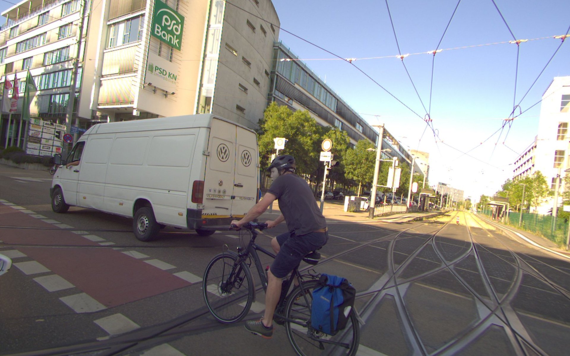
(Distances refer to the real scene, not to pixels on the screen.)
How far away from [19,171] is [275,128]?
21.7 m

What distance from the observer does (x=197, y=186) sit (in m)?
5.21

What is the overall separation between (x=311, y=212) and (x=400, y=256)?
21.9ft

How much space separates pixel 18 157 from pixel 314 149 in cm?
3027

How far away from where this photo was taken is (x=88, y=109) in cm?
3838

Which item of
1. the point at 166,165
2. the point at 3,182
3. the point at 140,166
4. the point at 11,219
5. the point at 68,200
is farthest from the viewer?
the point at 3,182

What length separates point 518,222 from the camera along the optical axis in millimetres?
32440

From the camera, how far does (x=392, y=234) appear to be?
543 inches

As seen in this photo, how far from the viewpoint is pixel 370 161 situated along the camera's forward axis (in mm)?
30436

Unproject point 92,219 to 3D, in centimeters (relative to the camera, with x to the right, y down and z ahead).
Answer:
(-526, 87, 797)

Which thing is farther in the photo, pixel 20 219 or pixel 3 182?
pixel 3 182

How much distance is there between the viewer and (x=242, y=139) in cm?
581

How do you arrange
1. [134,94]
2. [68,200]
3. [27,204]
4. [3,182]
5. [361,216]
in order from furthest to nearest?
[134,94]
[361,216]
[3,182]
[27,204]
[68,200]

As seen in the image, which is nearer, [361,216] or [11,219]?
[11,219]

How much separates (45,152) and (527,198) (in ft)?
166

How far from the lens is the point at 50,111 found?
41.8 m

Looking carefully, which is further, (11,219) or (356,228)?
(356,228)

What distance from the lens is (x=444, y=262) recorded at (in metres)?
8.22

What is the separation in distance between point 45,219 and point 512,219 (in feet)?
146

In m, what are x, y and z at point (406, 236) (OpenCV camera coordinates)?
(5.51, 2.23, 13.38)

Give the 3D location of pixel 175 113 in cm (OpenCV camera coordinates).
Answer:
(-1259, -792, 3309)

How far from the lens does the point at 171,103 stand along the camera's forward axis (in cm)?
3257

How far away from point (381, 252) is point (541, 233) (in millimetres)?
21860
